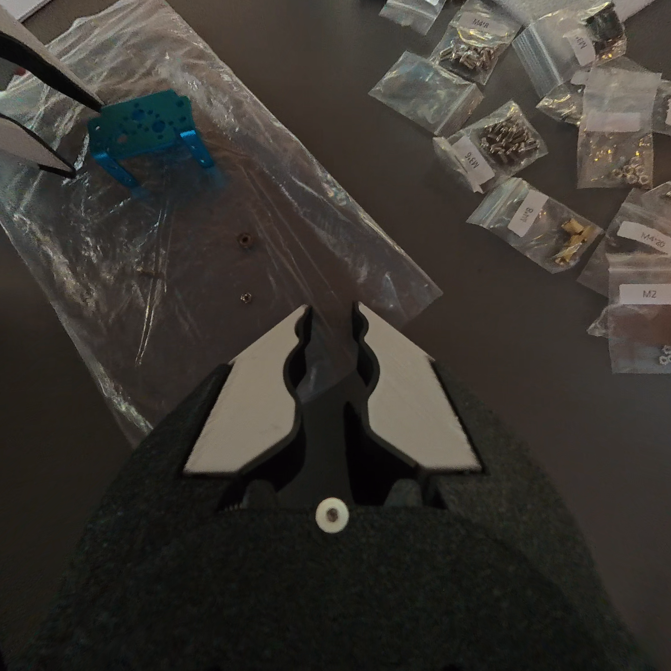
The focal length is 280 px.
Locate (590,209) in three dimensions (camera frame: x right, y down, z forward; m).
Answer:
(0.141, -0.070, 0.156)

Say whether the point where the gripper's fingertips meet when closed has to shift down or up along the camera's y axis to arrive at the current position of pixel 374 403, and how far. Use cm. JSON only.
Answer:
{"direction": "down", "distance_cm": 3.4}

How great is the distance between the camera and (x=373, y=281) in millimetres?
157

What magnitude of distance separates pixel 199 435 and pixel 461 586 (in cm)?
6.1

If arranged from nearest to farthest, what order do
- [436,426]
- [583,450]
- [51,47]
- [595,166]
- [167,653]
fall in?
[167,653] < [436,426] < [583,450] < [595,166] < [51,47]

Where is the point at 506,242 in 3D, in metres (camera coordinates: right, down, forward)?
(0.093, -0.051, 0.153)

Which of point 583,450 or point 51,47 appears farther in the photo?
point 51,47

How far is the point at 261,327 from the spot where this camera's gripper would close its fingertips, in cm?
4.2

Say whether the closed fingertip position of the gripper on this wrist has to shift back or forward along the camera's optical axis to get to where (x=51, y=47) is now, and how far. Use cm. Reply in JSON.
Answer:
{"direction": "forward", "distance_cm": 4.8}

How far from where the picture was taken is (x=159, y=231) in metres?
0.170

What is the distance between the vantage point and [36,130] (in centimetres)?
18.8

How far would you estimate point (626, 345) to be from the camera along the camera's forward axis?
14.2cm

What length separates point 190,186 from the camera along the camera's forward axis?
175mm

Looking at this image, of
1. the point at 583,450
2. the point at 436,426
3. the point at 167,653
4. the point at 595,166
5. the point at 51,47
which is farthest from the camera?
the point at 51,47

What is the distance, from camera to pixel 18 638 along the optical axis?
0.136 metres

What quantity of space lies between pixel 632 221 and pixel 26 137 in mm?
328

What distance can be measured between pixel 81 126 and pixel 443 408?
0.905 feet

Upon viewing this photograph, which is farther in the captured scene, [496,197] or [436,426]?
[496,197]

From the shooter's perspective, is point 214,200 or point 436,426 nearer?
point 436,426

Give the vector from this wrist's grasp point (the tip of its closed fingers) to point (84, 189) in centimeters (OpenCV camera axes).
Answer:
(-15.8, -7.7, 2.6)

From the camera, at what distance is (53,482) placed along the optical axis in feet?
0.487

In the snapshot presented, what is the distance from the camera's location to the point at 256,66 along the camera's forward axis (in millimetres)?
187

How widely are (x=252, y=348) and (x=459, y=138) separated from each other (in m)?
0.174

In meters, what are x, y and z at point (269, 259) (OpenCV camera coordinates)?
(-0.038, -0.044, 0.163)

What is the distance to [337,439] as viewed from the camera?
0.472ft

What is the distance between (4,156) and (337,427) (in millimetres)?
278

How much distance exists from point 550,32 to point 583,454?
0.238 metres
